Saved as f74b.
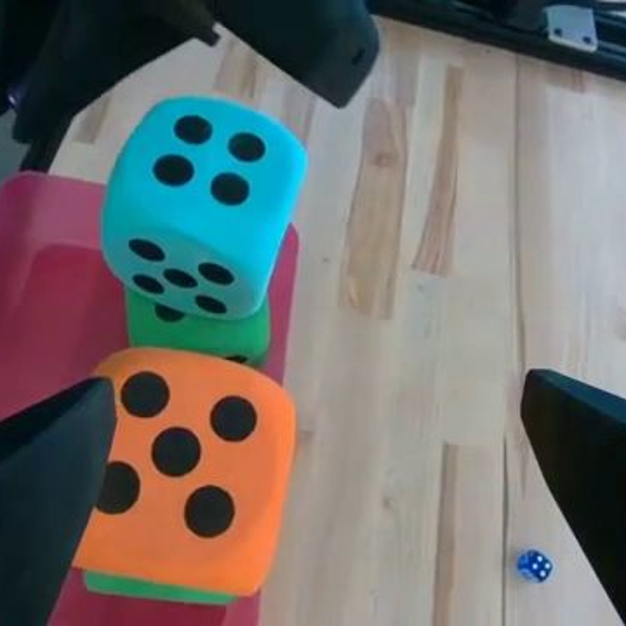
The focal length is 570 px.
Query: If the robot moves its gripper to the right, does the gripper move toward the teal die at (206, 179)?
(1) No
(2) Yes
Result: 1
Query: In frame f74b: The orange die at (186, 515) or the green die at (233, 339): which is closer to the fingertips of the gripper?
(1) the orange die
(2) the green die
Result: 1
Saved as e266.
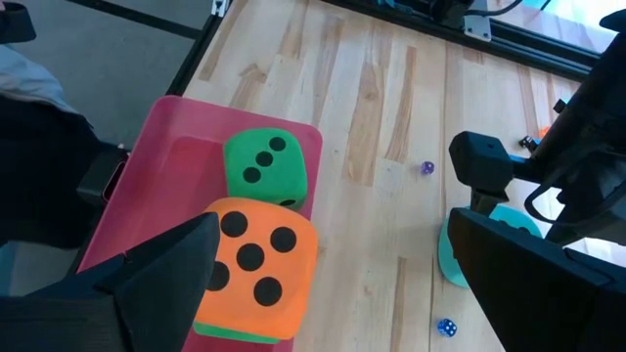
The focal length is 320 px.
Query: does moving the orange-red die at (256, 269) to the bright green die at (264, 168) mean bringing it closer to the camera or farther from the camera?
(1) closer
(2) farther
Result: 2
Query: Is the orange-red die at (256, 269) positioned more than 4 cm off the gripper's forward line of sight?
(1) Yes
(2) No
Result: 1
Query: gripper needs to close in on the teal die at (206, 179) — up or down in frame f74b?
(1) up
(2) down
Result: 1
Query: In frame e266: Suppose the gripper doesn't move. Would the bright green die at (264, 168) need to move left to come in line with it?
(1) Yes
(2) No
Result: 2
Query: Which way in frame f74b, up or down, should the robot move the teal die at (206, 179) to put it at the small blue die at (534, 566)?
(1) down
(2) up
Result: 1
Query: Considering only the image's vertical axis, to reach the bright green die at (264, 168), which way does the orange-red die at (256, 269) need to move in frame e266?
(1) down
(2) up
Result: 2
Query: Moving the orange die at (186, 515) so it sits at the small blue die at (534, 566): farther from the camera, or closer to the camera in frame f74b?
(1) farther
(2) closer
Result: 1
